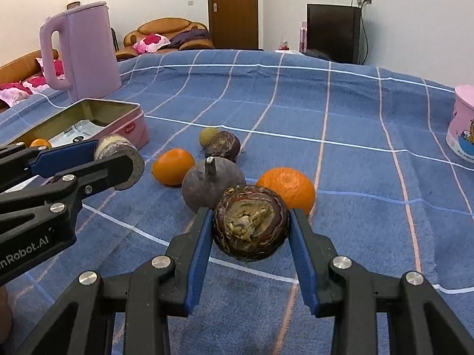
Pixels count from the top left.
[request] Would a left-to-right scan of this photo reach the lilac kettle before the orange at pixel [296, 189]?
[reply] Yes
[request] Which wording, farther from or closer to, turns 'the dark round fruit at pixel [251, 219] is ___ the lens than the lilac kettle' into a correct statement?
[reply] Closer to
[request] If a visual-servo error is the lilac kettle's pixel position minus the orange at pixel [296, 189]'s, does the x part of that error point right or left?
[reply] Left
